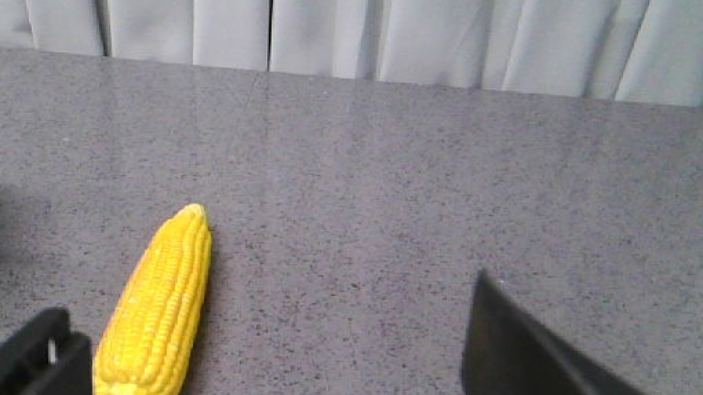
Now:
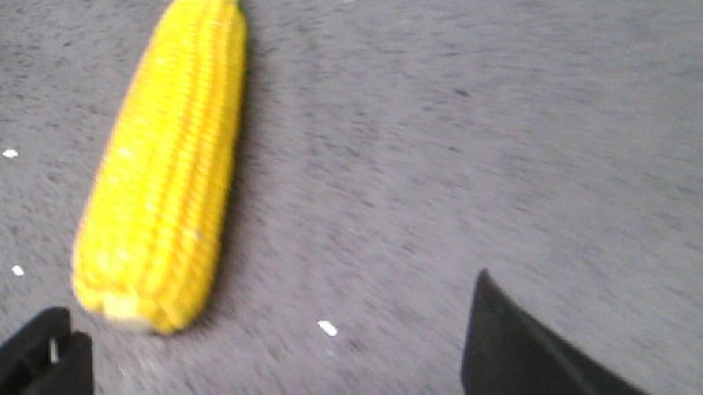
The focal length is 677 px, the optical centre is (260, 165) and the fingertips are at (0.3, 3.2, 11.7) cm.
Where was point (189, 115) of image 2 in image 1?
[175, 280]
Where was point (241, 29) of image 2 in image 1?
[210, 239]
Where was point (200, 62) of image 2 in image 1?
[183, 252]
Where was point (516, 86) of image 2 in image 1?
[390, 282]
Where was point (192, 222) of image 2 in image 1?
[174, 341]
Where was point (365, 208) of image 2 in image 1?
[288, 353]
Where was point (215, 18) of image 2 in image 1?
[193, 229]
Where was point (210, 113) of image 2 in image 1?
[188, 281]
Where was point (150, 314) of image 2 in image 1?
out of view
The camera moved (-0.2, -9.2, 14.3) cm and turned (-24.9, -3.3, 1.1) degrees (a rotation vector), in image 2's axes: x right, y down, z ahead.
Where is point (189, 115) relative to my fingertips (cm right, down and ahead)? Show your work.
In image 1: (175, 280)
Lens distortion: small
With the camera's turn undone = (175, 280) rotated by (24.9, 3.3, -1.1) degrees = (213, -18)
Shift in y = -18 − 115 = -133 px
Pixels from centre = -18 − 165 = -183 px
Depth = (focal length × move down − pixels from centre × move ahead) ÷ shift = (677 × (-9.2) − (-183) × 14.3) ÷ (-133) = (-6228.4 − (-2616.9)) ÷ (-133) = -3611.5 ÷ (-133) = 27.2 cm
Right of the camera = (x − centre x) × depth ÷ focal length = (189 − 260) × 27.2 ÷ 677 = -2.9 cm
Down from the camera = (y − centre y) × depth ÷ focal length = (115 − 165) × 27.2 ÷ 677 = -2.0 cm
Offset = (right, down, depth) − fingertips = (-2.9, -2.0, 27.2) − (0.3, 3.2, 11.7) = (-3.2, -5.2, 15.5) cm
Between the fingers? no
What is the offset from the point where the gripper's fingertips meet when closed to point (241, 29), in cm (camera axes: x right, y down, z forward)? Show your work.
In image 1: (210, 239)
Lens distortion: small
With the camera's turn undone = (210, 239) rotated by (24.9, 3.3, -1.1) degrees = (247, -63)
Shift in y = -63 − 29 = -92 px
Pixels from centre = -63 − 165 = -228 px
Depth = (focal length × move down − pixels from centre × move ahead) ÷ shift = (677 × (-9.2) − (-228) × 14.3) ÷ (-92) = (-6228.4 − (-3260.4)) ÷ (-92) = -2968 ÷ (-92) = 32.3 cm
Right of the camera = (x − centre x) × depth ÷ focal length = (241 − 260) × 32.3 ÷ 677 = -0.9 cm
Down from the camera = (y − centre y) × depth ÷ focal length = (29 − 165) × 32.3 ÷ 677 = -6.5 cm
Offset = (right, down, depth) − fingertips = (-0.9, -6.5, 32.3) − (0.3, 3.2, 11.7) = (-1.2, -9.7, 20.6) cm
Between the fingers? no
